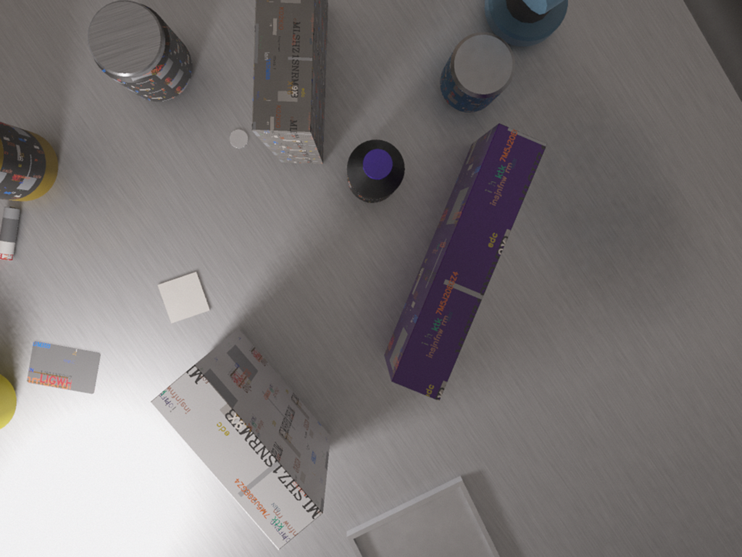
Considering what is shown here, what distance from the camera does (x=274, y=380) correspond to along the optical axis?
96.0cm

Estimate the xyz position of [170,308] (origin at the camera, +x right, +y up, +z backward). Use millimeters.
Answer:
(-254, -38, -993)

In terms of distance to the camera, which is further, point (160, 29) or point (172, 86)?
point (172, 86)

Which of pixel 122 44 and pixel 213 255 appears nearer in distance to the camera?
pixel 122 44

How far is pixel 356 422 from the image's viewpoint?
3.317 feet

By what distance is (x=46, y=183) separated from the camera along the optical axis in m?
0.962

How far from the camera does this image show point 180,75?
93.0 centimetres

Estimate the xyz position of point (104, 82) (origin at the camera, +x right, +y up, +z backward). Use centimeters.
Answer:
(-33.3, 24.5, -97.9)

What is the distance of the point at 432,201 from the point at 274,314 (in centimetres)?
24.7

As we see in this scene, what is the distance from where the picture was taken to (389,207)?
0.997 metres

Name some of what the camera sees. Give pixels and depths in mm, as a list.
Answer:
- can (477,72): 881 mm
- tile (183,297): 993 mm

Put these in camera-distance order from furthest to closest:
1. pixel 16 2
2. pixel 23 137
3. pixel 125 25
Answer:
pixel 16 2 > pixel 23 137 > pixel 125 25

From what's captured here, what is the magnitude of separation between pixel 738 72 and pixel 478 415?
52.8 cm

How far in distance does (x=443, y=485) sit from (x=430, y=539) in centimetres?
7.4

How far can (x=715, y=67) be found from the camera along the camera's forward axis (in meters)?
0.998

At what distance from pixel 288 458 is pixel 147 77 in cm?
43.6

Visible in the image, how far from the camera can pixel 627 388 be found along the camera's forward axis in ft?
3.339

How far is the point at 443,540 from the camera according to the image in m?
1.019
